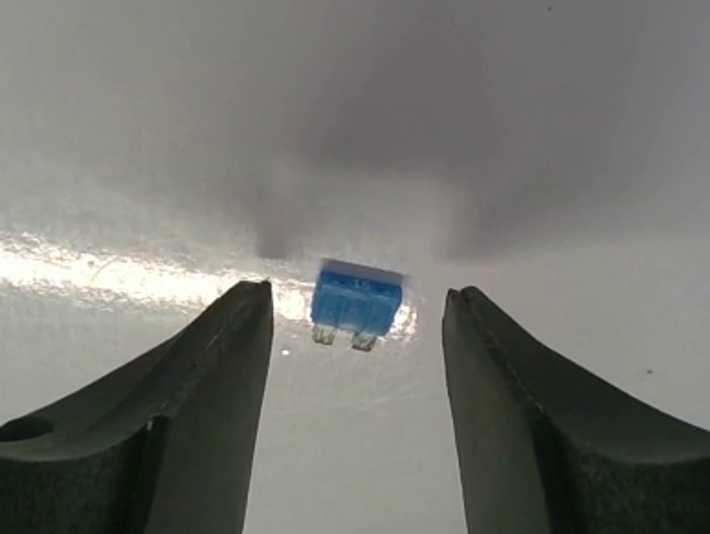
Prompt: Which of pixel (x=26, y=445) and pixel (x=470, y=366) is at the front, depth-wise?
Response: pixel (x=26, y=445)

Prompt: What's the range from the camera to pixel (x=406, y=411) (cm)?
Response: 18.6 centimeters

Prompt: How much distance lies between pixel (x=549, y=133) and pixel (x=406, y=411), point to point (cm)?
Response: 8.0 centimeters

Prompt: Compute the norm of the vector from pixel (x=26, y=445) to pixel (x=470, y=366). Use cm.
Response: 6.9 centimeters

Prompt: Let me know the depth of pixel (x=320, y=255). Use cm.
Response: 16.1 centimeters

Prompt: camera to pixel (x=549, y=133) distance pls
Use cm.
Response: 14.6 centimeters

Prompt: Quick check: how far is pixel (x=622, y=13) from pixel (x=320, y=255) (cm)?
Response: 8.0 centimeters

